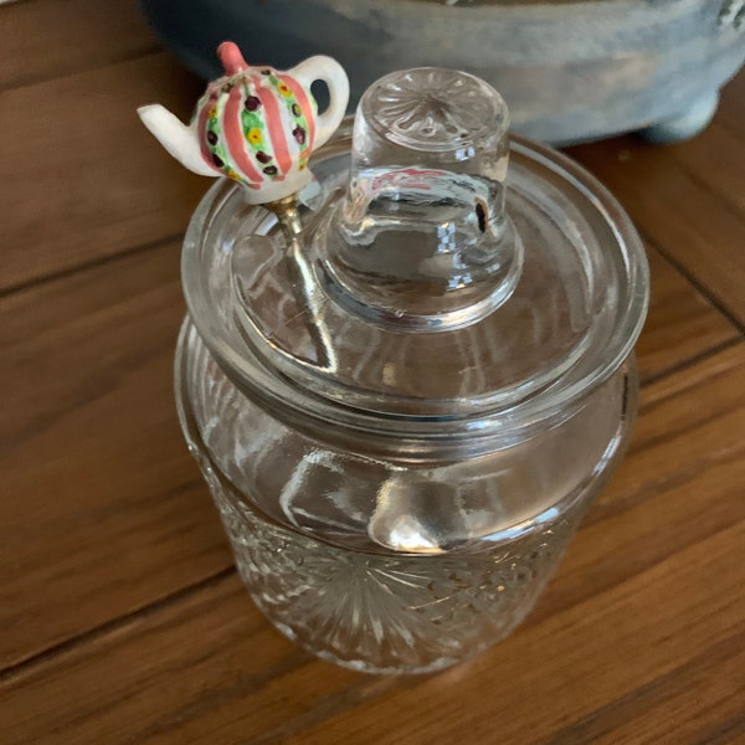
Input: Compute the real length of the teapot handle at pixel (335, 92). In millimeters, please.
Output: 14 millimeters
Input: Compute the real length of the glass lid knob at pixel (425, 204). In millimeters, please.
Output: 46 millimeters
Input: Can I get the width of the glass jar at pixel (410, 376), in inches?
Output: 3.4 inches
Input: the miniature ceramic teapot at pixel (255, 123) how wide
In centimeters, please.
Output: 3.0 centimeters
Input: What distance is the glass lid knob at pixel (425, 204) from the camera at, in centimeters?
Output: 25.1 centimeters
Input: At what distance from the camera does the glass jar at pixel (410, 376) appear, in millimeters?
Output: 257 millimeters
